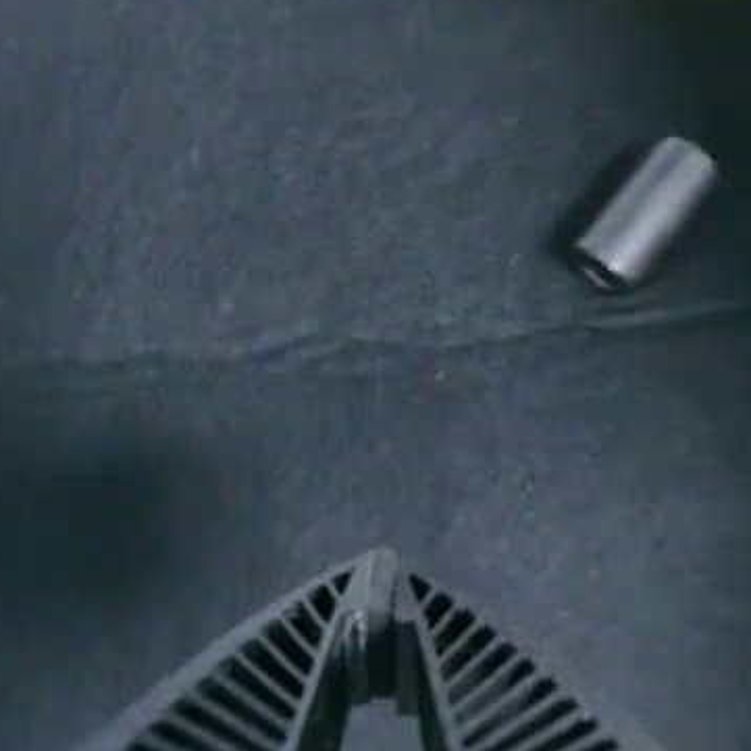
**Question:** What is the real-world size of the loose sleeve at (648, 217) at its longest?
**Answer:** Roughly 3.9 cm

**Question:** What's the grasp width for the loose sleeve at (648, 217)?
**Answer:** Roughly 1.8 cm

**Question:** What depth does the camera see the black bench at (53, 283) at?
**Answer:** Roughly 22.9 cm

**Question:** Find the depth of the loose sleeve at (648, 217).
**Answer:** Roughly 21.4 cm

